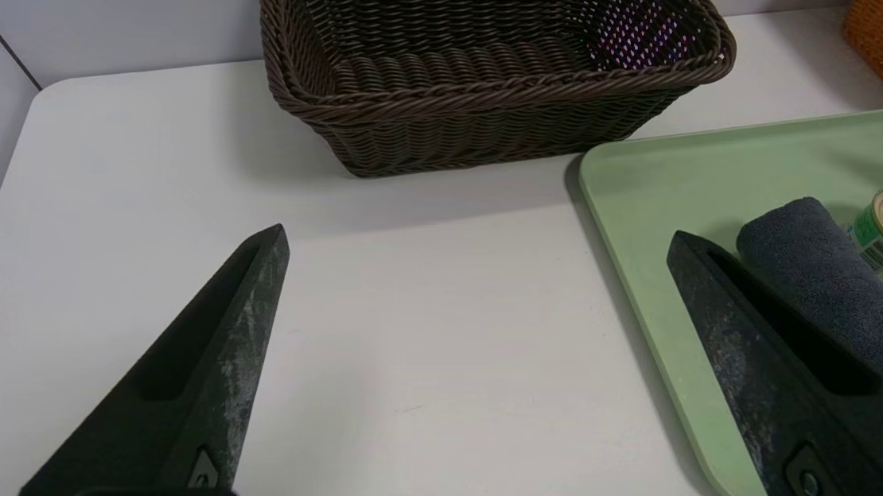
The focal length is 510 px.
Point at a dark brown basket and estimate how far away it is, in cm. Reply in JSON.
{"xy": [449, 68], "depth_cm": 44.7}
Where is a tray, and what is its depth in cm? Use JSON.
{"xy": [697, 182], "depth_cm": 39.1}
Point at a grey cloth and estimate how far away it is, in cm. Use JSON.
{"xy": [796, 247], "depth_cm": 30.5}
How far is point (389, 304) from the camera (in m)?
0.33
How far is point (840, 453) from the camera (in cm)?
7.0
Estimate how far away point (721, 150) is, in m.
0.41
